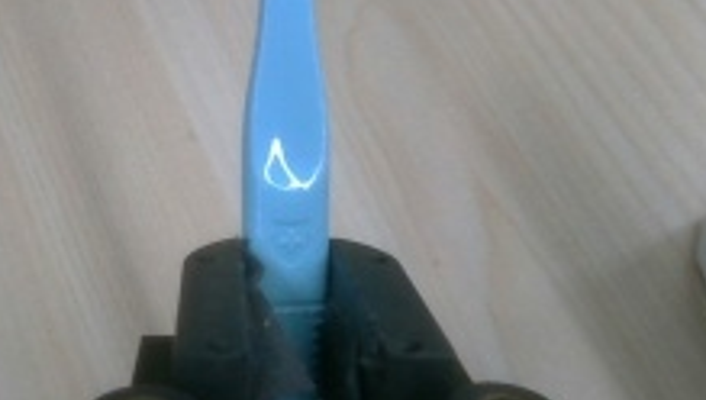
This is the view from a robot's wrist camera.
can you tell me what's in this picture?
a dark gripper is holding a shiny light blue plastic piece, like a handle, above a pale wood-grain surface.

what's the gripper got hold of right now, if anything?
it's holding a smooth, shiny blue object that looks like a plastic handle.

What is the depth value of the blue handle near (282, 172)?
3.8 in

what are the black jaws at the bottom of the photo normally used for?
they're used for gripping and holding things.

What's the distance from my viewpoint to the point at (591, 375)?
7.6 in

